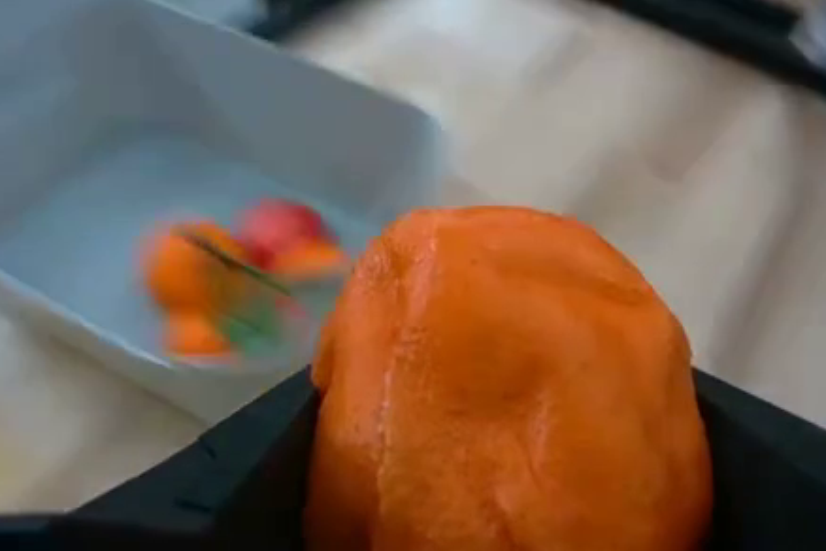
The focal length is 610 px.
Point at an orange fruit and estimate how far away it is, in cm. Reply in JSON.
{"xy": [510, 414], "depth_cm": 7.5}
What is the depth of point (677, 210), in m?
0.341
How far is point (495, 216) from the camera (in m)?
0.088
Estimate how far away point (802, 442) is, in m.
0.074
